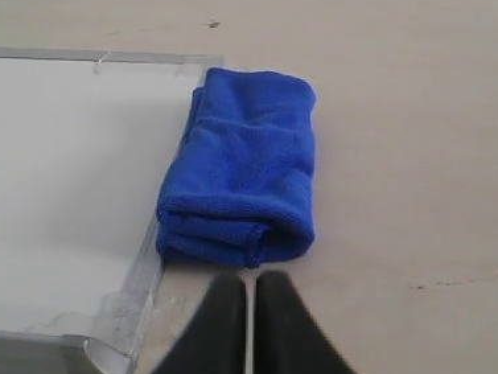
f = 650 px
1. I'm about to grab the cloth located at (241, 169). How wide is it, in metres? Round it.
0.09m
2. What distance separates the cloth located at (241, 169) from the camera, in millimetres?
378mm
